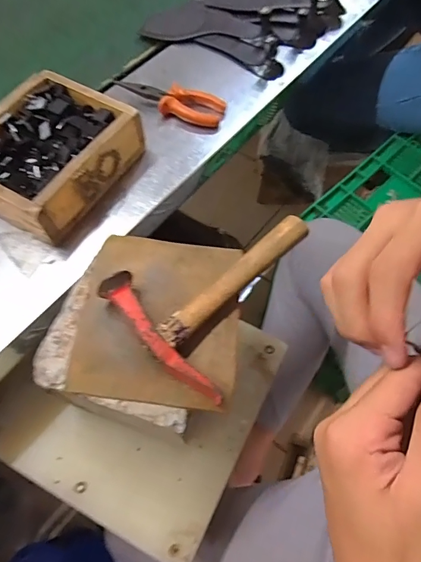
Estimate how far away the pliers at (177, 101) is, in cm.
55.2
